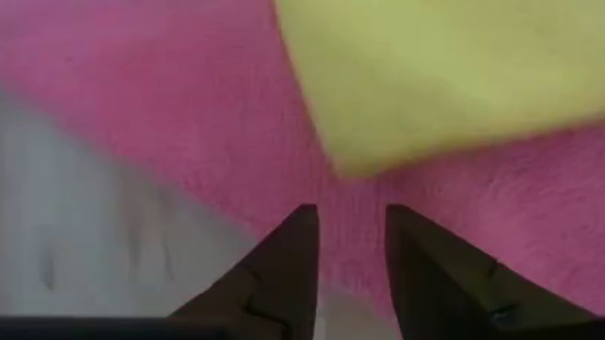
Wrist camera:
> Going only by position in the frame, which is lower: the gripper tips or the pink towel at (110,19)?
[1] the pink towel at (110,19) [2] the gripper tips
2
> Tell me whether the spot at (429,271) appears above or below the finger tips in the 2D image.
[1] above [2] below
2
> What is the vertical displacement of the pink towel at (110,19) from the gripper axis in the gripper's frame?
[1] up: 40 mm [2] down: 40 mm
1
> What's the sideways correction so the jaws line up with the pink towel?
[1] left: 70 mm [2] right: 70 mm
1
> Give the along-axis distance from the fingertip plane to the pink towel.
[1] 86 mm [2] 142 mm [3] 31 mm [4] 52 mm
4
